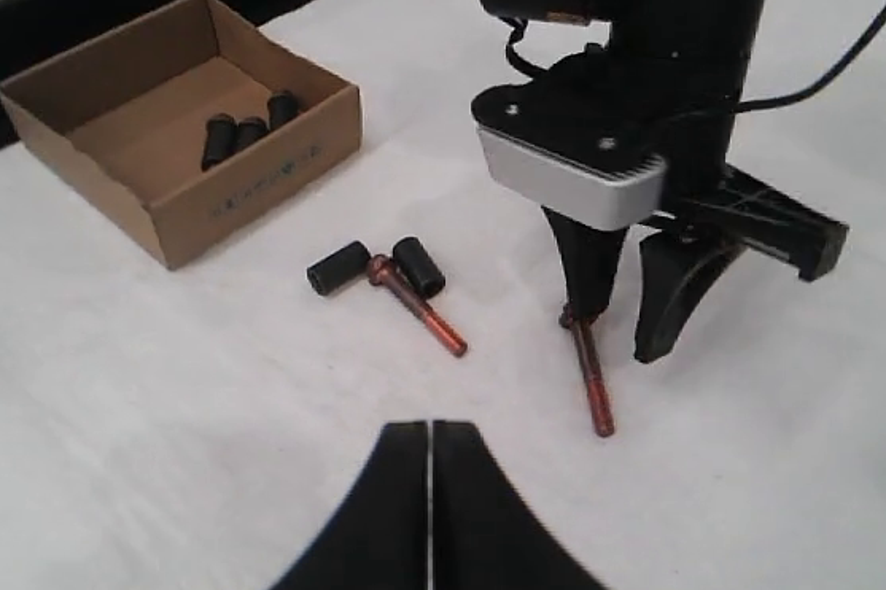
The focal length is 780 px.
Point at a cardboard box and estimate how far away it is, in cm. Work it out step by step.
Location: (253, 186)
Edge pixels: (74, 187), (285, 48)
Size in the image = √((285 − 74)² + (187 − 48)²) = 253 px
Real size ≈ 15.2 cm
Depth = focal length × real size ÷ size in the image = 780 × 15.2 ÷ 253 = 46.9 cm
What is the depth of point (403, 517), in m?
0.09
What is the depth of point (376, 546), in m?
0.08
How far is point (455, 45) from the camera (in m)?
0.57
